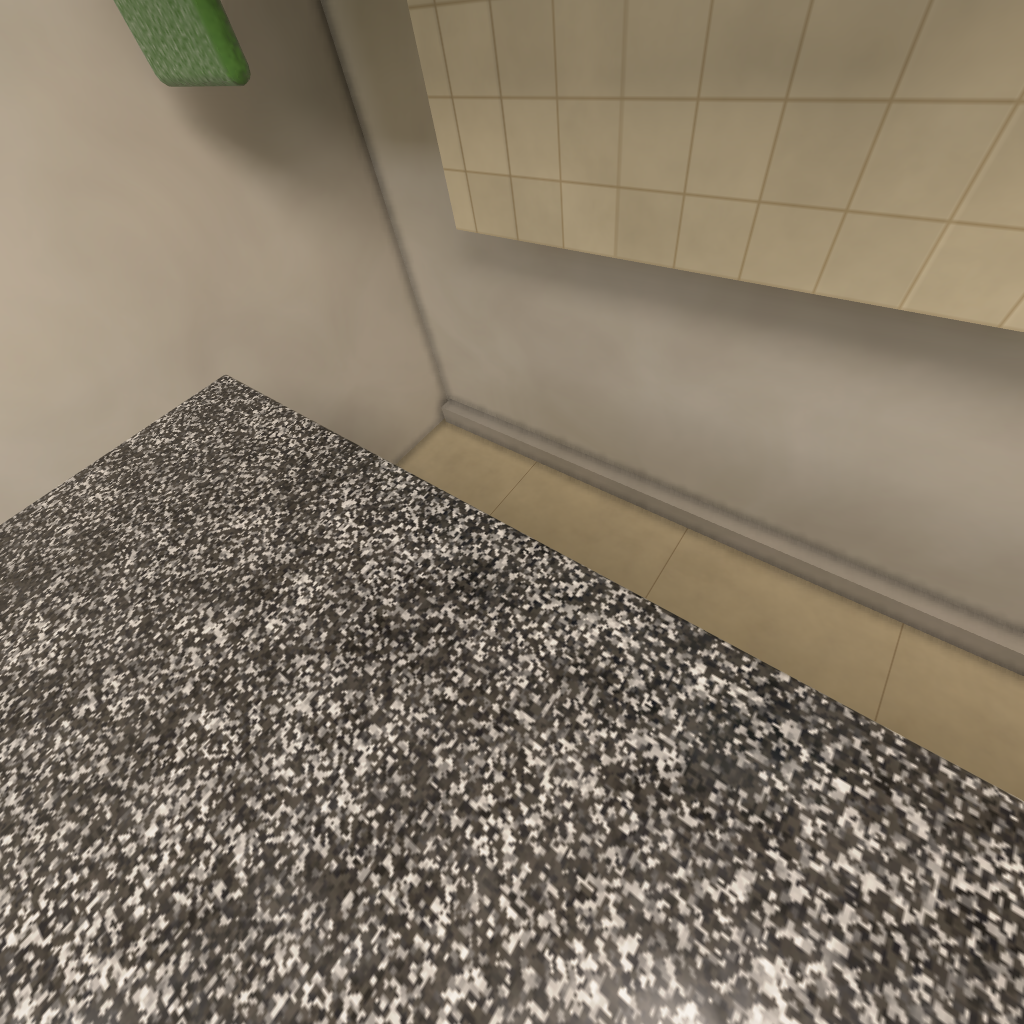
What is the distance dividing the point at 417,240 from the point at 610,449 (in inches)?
34.92

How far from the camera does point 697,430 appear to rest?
124.7 centimetres

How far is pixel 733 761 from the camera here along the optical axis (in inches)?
13.20

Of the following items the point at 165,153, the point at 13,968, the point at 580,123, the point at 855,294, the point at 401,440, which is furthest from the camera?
the point at 401,440

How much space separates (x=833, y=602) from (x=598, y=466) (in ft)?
2.609

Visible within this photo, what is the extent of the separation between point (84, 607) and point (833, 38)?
1.040 m

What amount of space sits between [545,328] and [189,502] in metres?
1.037

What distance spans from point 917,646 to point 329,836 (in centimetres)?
146.1

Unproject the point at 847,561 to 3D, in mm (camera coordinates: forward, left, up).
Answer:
(1255, -933, -138)

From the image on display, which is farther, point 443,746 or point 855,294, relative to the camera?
point 855,294

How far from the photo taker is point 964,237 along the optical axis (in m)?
0.542

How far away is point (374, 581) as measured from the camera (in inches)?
18.57

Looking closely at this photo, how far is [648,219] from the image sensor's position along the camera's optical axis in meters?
0.742

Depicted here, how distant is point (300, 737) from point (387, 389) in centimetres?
143.9

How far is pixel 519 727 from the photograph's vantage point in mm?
369

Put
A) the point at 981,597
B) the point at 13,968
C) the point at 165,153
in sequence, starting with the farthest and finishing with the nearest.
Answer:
the point at 981,597 > the point at 165,153 > the point at 13,968

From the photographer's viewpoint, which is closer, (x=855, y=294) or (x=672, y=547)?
(x=855, y=294)

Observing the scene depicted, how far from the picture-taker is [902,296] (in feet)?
2.022

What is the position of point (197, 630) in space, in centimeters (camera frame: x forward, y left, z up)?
(46.6, 32.5, -12.2)

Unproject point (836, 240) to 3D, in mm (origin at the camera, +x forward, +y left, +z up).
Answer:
(616, -443, 371)

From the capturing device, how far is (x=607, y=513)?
5.110ft

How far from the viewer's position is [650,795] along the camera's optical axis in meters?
0.330

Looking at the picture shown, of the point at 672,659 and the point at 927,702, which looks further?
the point at 927,702
